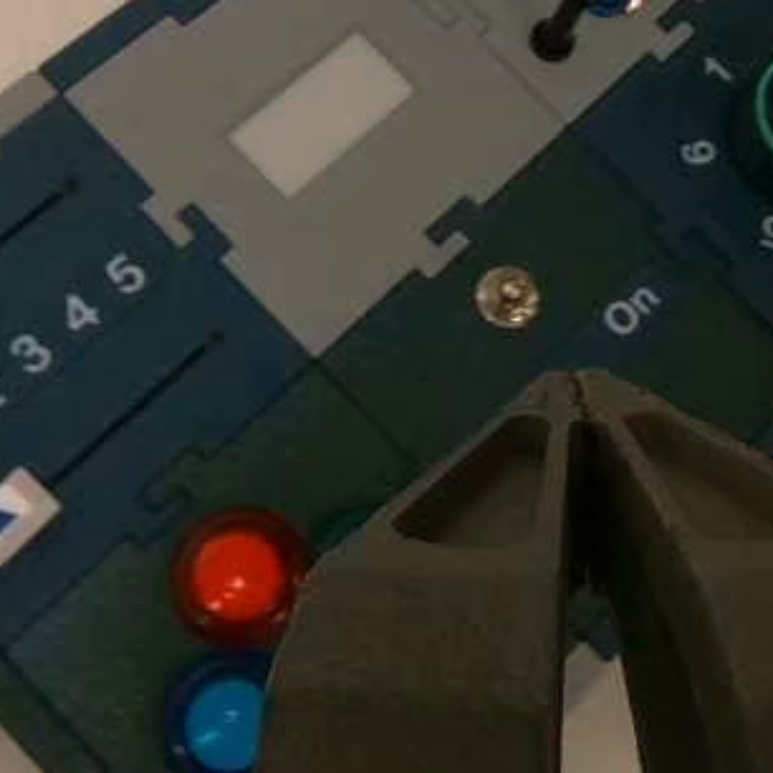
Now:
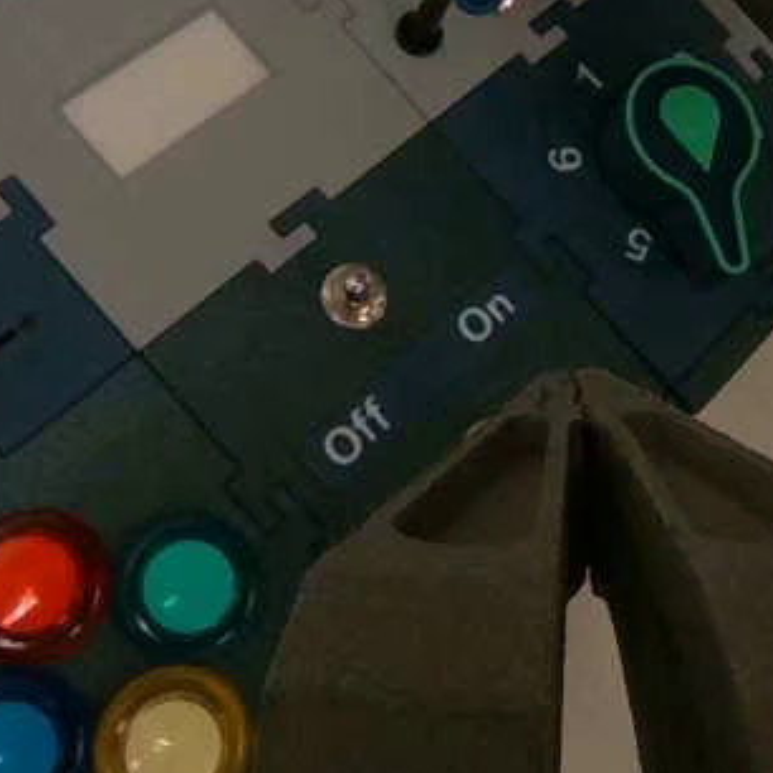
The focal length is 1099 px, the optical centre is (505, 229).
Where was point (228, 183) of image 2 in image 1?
[385, 197]
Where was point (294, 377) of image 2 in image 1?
[457, 376]
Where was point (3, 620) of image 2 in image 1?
[216, 606]
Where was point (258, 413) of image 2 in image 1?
[427, 410]
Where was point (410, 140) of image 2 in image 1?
[550, 144]
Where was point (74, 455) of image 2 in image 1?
[267, 457]
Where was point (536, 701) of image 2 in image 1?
on the gripper
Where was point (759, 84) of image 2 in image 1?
out of view
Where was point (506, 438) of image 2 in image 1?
on the gripper
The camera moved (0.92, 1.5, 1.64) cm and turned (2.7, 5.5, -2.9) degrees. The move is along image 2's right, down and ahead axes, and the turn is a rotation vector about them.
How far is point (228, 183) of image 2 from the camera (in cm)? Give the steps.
Same point in image 1: (385, 197)
Lens distortion: small
With the camera's turn undone = (385, 197) rotated by (-2.7, -5.5, 2.9) degrees = (277, 240)
Parallax in y = 240 - 183 = 57 px
Pixels from centre = 240 - 229 = 11 px
Depth = (focal length × move down - pixels from centre × move ahead) / parallax = (1099 × 1.5 - 11 × 1.64) / 57 = (1648.5 - 18.04) / 57 = 1630.46 / 57 = 28.6 cm
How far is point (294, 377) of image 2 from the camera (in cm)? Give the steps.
Same point in image 1: (457, 376)
Lens distortion: small
With the camera's turn undone = (457, 376) rotated by (-2.7, -5.5, 2.9) degrees = (341, 425)
Parallax in y = 425 - 377 = 48 px
Pixels from centre = 425 - 229 = 196 px
Depth = (focal length × move down - pixels from centre × move ahead) / parallax = (1099 × 1.5 - 196 × 1.64) / 48 = (1648.5 - 321.44) / 48 = 1327.06 / 48 = 27.6 cm
